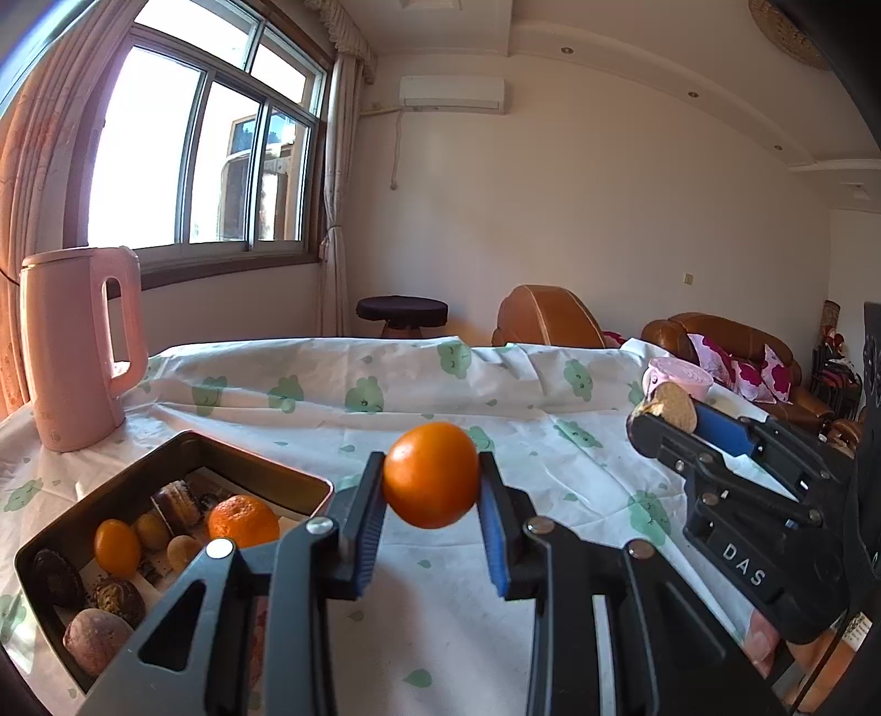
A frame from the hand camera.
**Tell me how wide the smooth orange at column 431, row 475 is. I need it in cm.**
Looks like 3.1 centimeters.

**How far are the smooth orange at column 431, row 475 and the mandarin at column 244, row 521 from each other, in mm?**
Approximately 137 millimeters.

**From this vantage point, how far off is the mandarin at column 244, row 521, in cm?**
That's 16.2 centimeters.

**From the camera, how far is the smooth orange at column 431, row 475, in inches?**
Close to 3.9 inches.

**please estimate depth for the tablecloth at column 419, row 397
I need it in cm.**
Depth: 38.8 centimeters.

